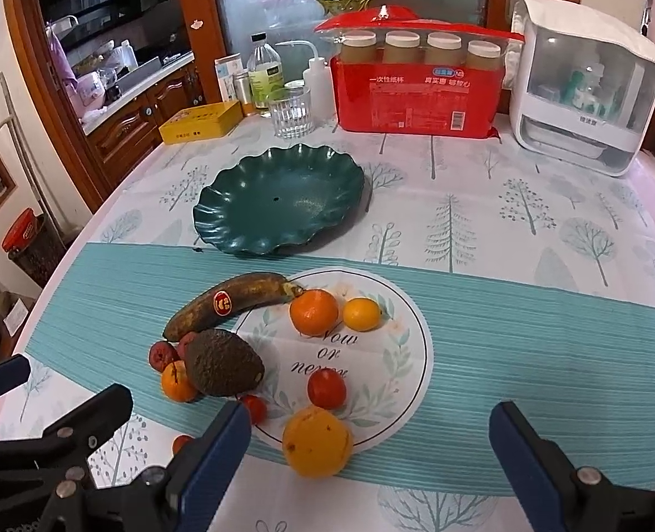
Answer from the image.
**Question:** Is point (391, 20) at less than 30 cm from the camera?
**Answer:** no

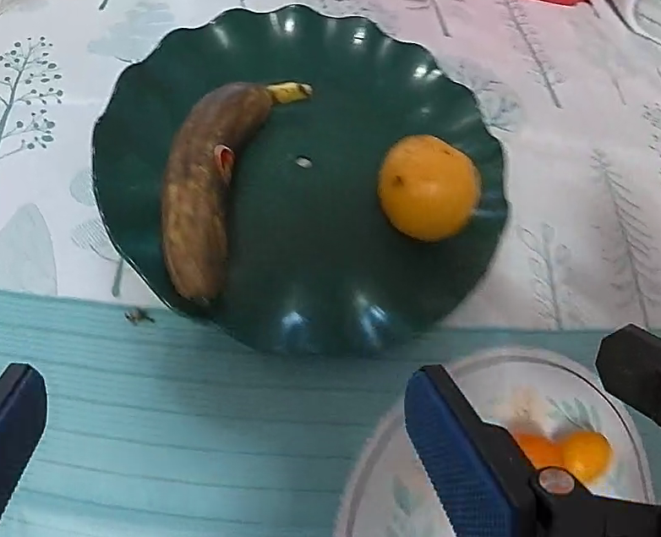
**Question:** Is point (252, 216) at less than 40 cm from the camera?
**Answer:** yes

